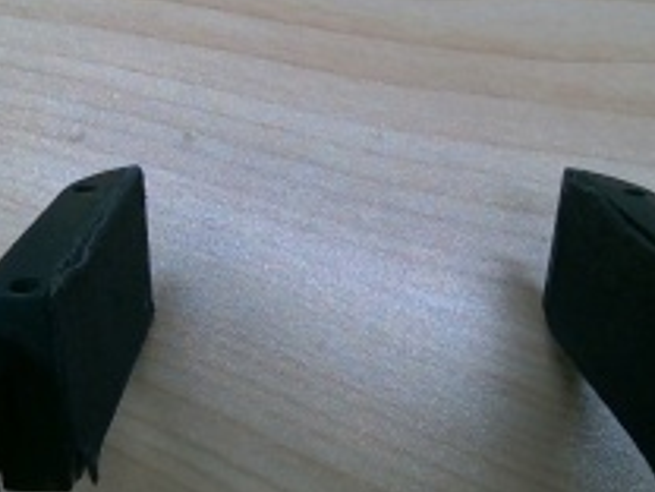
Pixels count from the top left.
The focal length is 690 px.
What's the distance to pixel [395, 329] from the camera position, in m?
Around 0.106 meters.

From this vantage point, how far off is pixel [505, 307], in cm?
Around 10.9 centimeters.

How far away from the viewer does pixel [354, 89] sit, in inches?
Around 4.9 inches.

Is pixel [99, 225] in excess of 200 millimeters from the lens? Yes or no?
No.

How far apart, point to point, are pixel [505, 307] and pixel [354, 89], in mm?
Around 47 millimeters.

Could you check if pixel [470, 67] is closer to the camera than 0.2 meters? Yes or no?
Yes.

